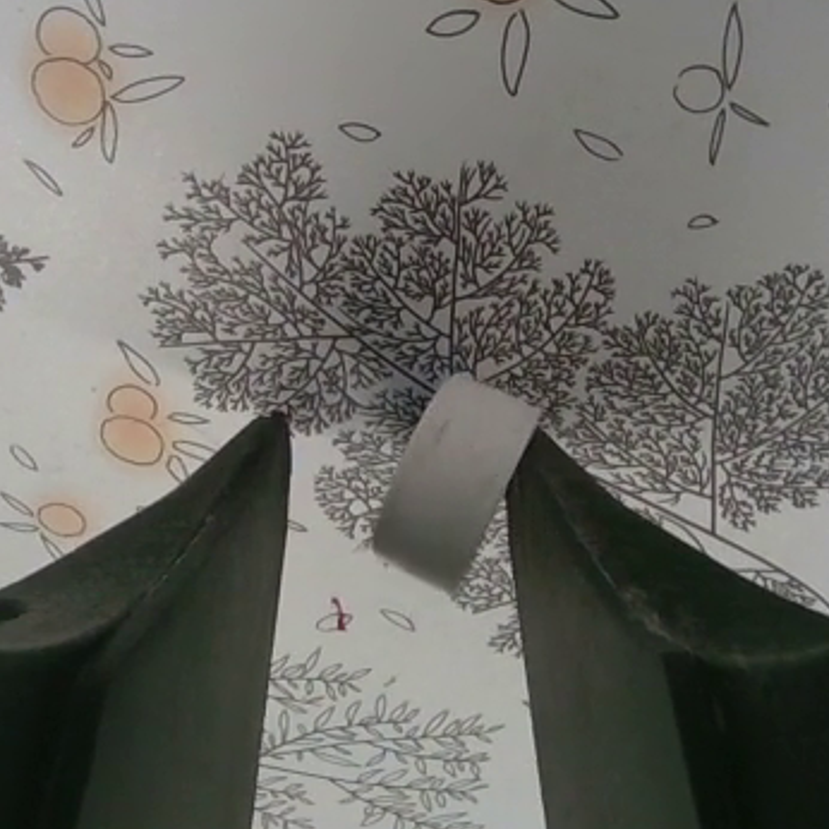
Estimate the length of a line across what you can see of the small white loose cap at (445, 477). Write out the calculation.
Physical size ≈ 1.6 cm
Opposite edges: (403, 457), (498, 502)
Size in pixels = √((498 − 403)² + (502 − 457)²) = 105 px
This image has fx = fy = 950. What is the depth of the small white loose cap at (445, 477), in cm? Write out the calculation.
Depth = focal length × physical size ÷ size in pixels = 950 × 1.6 ÷ 105 = 14.5 cm
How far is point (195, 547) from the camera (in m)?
0.092
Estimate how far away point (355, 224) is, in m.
0.138
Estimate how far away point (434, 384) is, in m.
0.151
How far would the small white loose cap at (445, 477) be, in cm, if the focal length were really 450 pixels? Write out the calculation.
Depth = focal length × physical size ÷ size in pixels = 450 × 1.6 ÷ 105 = 6.9 cm
